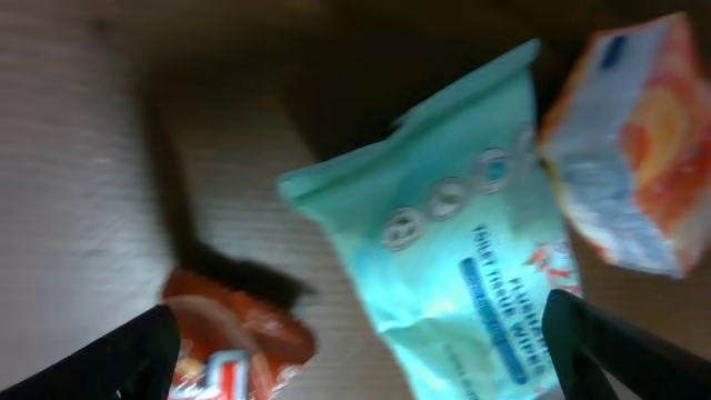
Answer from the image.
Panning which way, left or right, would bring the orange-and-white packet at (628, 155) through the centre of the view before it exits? right
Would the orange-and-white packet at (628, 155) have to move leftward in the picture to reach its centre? yes
